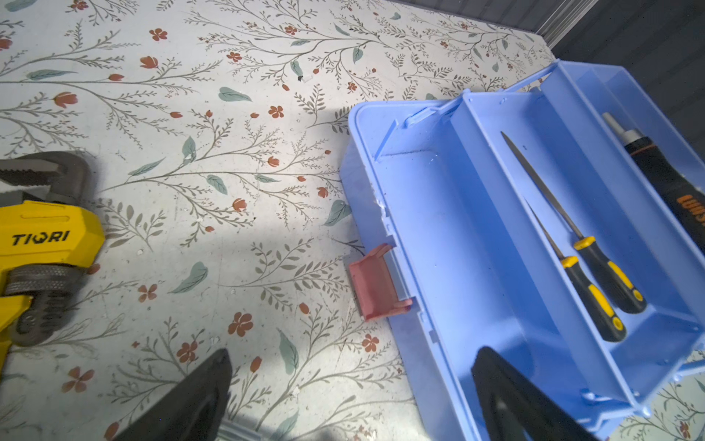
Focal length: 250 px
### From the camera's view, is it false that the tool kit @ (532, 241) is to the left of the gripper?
yes

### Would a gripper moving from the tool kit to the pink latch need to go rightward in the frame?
no

